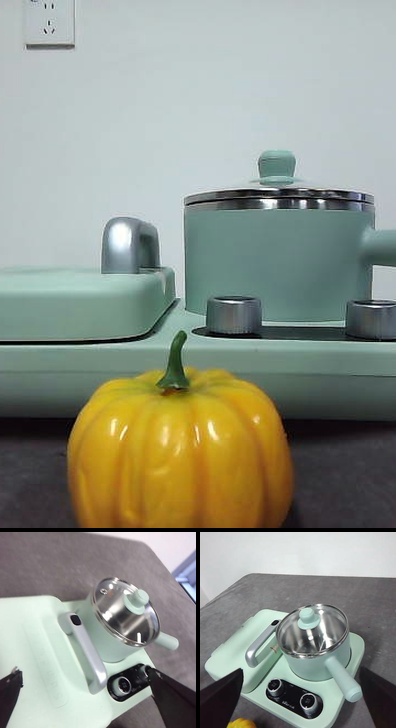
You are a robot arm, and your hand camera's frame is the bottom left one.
Q: Estimate the left/right move needed to align the gripper with the flat cover at [17, 642]. [centimeters] No need to be exact.
A: Left by 10 centimetres.
Q: Where does the lid at [125, 609] sit, left or right, with respect to the gripper?
A: Right.
Q: Hey, is the hand aimed at the steel handle at [84, 650] to within about 4 centimetres? Answer yes or no.
A: No.
Q: remaining gripper advance to the flat cover at [17, 642]? [centimeters] No need to be exact.
A: Approximately 15 centimetres.
